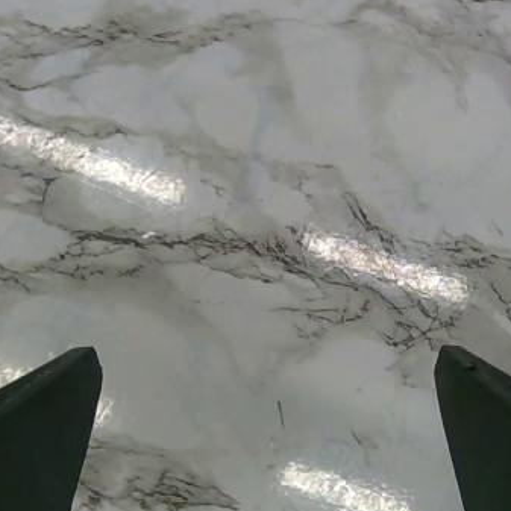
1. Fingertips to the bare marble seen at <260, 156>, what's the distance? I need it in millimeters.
148 mm
